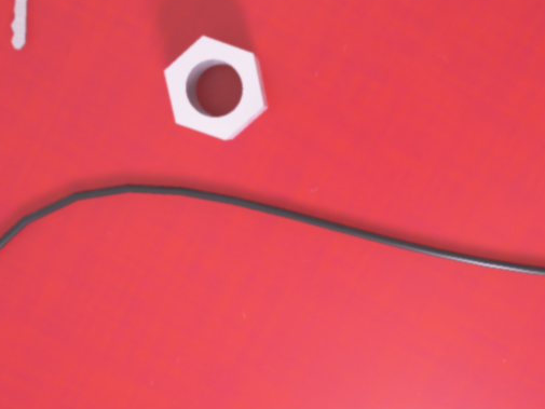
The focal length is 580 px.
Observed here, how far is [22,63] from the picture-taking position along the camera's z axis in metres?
0.28

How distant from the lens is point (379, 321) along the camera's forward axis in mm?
281

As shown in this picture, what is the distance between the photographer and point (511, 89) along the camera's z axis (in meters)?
0.26

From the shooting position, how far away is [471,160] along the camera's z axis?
266mm

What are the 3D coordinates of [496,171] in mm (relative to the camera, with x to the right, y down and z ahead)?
(106, -16, 266)

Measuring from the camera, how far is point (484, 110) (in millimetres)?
263

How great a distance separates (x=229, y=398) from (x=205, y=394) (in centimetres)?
1.2

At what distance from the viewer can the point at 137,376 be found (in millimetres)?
295

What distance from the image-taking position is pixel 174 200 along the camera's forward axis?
281 millimetres

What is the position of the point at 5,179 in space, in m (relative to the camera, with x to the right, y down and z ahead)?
(-0.125, -0.012, 0.287)

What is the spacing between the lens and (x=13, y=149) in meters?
0.28

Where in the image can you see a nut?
(190, 75)
